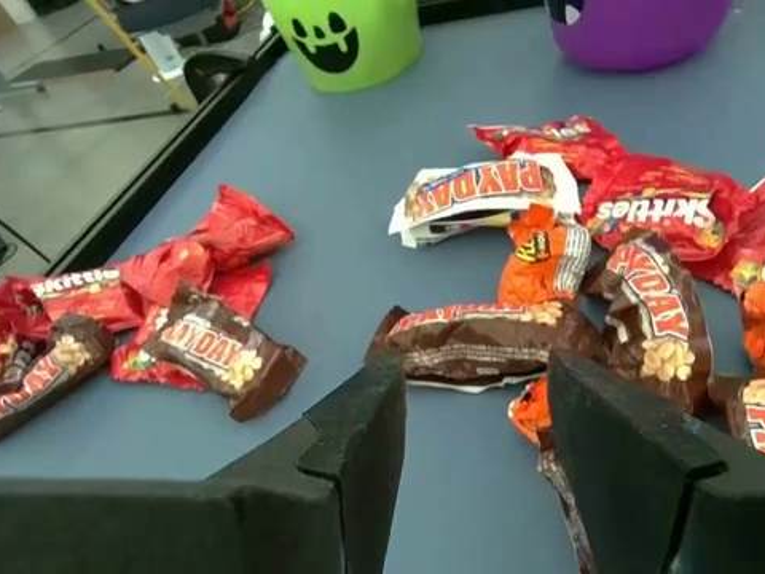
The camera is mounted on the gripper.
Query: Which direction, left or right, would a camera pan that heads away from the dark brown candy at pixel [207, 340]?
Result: Right.
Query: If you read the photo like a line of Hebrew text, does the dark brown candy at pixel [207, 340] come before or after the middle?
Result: After.
